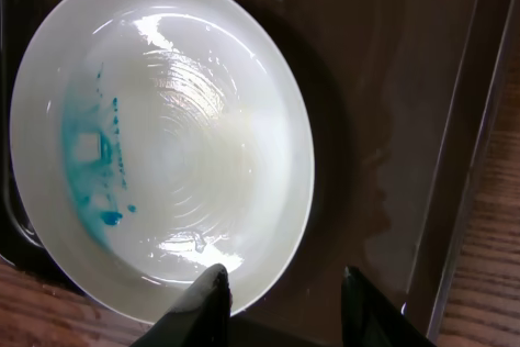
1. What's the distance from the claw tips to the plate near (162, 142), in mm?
131 mm
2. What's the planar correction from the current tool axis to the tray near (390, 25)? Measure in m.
Right 0.046 m / up 0.056 m
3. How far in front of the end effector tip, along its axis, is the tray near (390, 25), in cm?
9.7 cm
